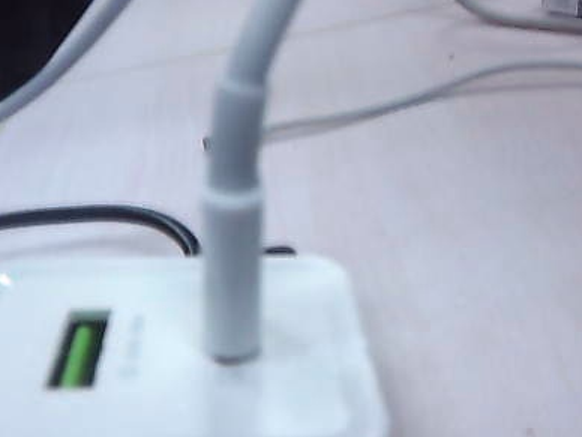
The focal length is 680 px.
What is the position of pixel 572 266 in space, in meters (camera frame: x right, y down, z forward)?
(0.092, 0.016, 0.233)

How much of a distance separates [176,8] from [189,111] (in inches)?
9.39

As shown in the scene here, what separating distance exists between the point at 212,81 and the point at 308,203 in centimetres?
17.2

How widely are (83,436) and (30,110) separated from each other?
0.43 meters

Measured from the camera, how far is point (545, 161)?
288 mm

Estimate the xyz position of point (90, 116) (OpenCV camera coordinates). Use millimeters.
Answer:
(-128, -65, 427)

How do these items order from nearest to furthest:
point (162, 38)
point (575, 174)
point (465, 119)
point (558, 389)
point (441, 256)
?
point (558, 389), point (441, 256), point (575, 174), point (465, 119), point (162, 38)

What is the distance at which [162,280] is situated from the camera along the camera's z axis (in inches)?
3.24

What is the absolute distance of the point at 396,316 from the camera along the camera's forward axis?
228 mm

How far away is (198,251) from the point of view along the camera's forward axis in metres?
0.25

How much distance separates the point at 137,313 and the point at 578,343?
164 mm

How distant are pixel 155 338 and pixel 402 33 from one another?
1.308 ft

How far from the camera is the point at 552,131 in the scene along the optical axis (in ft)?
1.00

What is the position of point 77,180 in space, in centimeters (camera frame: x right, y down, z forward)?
(-11.3, -2.0, 35.4)

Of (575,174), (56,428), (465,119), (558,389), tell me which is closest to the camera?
(56,428)

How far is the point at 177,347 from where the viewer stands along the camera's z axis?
73mm

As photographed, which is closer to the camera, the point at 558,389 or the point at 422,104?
the point at 558,389

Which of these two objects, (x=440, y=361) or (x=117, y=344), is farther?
(x=440, y=361)

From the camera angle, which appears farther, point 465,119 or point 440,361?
point 465,119

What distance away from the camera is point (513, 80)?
0.35m

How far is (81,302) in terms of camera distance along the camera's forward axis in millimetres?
79

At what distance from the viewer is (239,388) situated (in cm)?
6.9

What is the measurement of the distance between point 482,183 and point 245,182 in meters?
0.23
